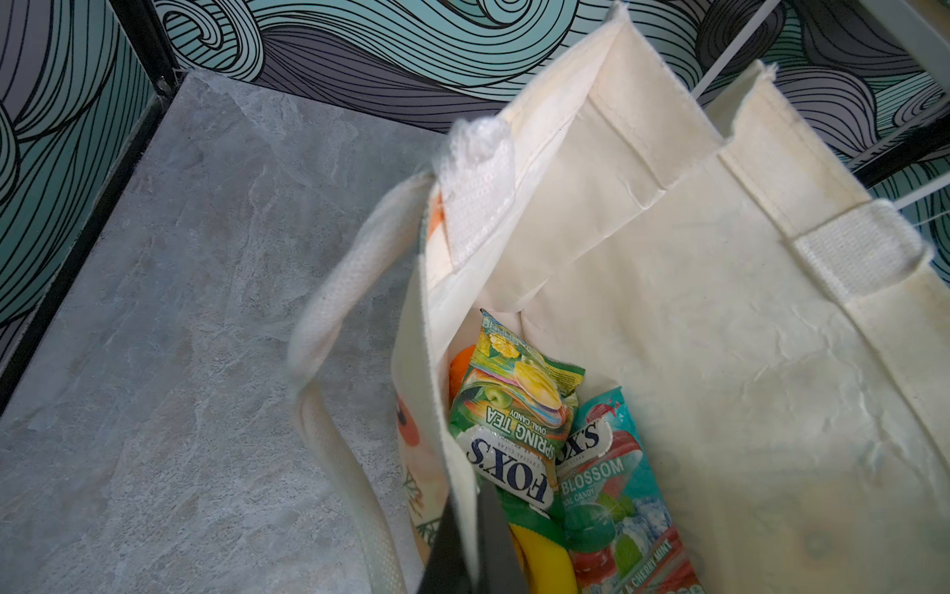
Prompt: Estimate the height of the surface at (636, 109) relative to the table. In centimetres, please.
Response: It's 29.4 centimeters up.

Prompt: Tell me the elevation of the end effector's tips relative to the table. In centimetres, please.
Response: The drop is 25.7 centimeters.

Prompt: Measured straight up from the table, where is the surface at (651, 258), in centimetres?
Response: Its height is 21.6 centimeters.

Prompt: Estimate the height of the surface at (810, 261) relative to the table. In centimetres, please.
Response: Its height is 27.6 centimeters.

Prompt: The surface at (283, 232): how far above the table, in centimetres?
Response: Its height is 0.0 centimeters.

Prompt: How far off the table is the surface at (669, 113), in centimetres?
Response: Its height is 29.9 centimeters.

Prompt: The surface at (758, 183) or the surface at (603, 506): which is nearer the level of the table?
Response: The surface at (603, 506) is lower.

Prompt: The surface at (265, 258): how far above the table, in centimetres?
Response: Its height is 0.0 centimeters.

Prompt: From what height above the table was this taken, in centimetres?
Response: The camera is at 36.0 centimeters.

